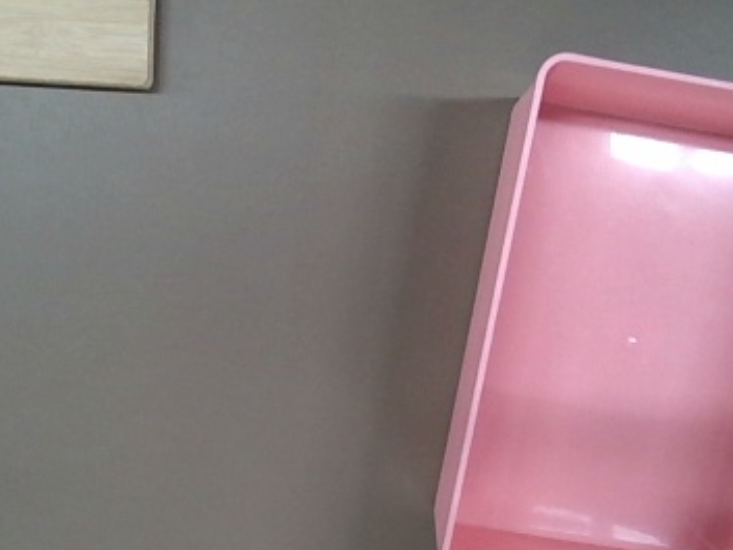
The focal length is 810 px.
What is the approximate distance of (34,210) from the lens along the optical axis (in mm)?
541

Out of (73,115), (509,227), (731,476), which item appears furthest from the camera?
(731,476)

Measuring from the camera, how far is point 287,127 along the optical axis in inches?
21.45

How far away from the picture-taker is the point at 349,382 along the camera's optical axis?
22.14 inches

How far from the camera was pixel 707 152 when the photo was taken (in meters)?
0.558

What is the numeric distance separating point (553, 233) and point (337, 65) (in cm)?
18.3

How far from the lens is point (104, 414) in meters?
0.556

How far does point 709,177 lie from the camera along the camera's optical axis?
560 mm

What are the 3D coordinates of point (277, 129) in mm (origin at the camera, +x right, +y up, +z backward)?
(-60, 95, -545)

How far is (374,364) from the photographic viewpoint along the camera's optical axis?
0.562 meters

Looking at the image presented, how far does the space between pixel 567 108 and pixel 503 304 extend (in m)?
0.135

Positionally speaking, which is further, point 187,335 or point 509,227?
point 187,335

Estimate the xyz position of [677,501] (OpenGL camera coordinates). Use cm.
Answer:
(22.7, -16.6, -58.0)

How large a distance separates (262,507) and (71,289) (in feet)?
0.672

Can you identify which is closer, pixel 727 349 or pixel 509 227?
pixel 509 227

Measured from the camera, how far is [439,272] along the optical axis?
558 mm

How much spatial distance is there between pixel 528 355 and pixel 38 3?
1.306ft

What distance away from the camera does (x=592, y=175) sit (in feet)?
1.825

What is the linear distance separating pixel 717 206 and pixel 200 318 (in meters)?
0.361

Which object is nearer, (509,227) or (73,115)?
(509,227)

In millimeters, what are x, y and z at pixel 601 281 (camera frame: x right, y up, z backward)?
(161, -5, -563)

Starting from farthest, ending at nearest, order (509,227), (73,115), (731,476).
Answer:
(731,476), (73,115), (509,227)

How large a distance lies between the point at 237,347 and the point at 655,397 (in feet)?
0.975
